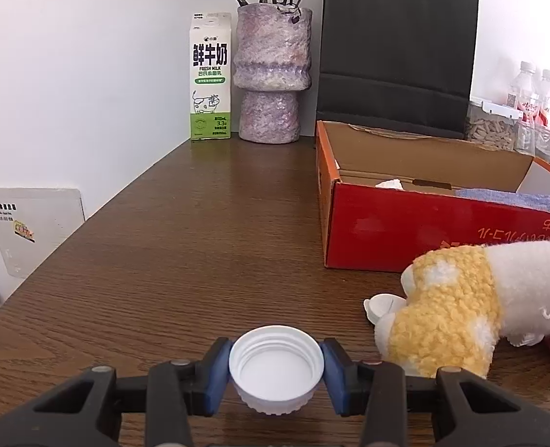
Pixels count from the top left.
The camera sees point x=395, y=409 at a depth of 0.071 meters.
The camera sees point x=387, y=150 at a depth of 0.455 meters.
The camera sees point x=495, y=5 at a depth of 0.528 meters.
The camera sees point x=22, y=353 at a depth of 0.182 meters.
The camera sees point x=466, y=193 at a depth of 0.382 meters.
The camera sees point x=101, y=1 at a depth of 0.626 meters.
